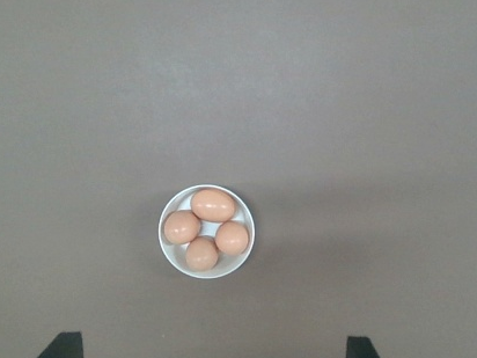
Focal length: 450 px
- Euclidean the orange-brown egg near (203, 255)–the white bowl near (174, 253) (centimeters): 4.2
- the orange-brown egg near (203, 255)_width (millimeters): 40
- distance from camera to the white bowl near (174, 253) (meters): 0.567
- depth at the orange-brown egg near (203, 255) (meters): 0.551
